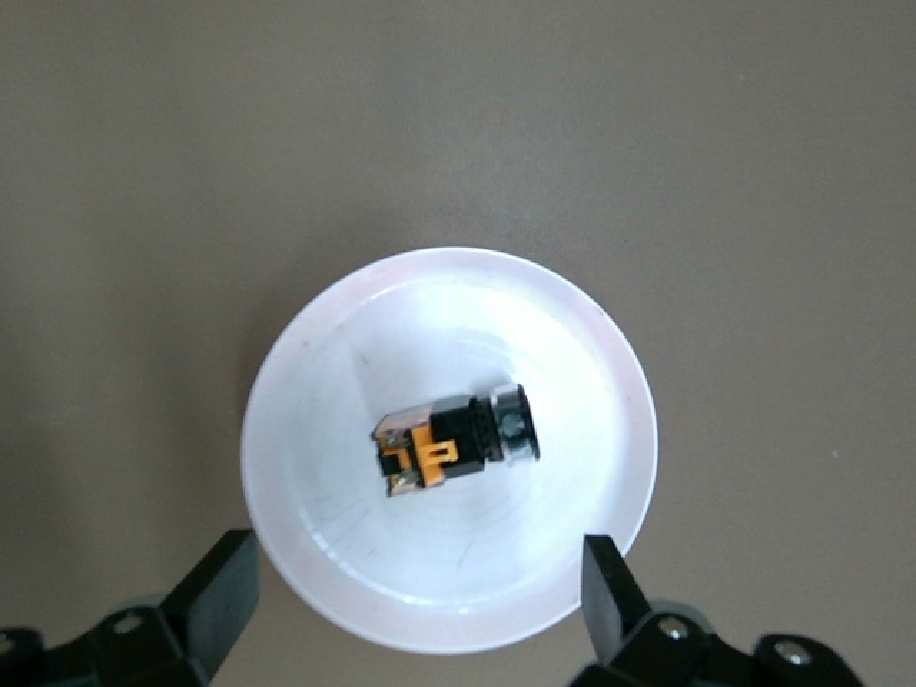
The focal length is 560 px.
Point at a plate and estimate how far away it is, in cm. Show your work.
Position in the image: (574, 374)
Edge pixels: (308, 605), (585, 295)
Size in pixels = √((585 - 308)² + (605 - 295)²) = 416 px
True size ≈ 18.8 cm
Depth = focal length × true size / size in pixels = 560 × 18.8 / 416 = 25.3 cm
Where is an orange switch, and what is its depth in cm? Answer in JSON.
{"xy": [454, 444], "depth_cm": 22.7}
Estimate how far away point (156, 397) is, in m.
0.255
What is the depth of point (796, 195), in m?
0.271
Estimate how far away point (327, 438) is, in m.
0.258
